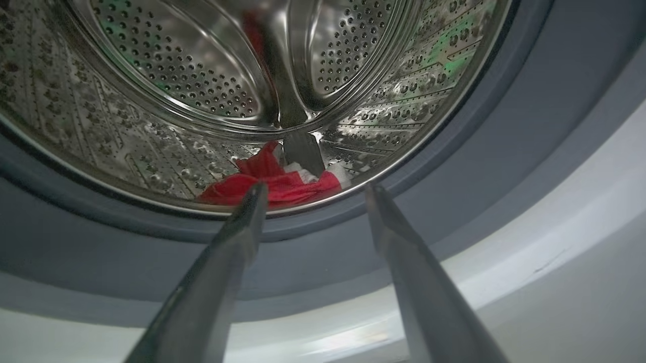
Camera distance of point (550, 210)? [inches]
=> 6.3
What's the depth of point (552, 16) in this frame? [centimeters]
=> 12.4
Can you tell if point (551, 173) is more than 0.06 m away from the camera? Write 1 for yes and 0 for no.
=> 1
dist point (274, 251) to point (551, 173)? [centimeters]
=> 18.7
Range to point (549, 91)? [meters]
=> 0.129
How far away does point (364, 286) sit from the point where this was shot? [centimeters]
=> 18.2
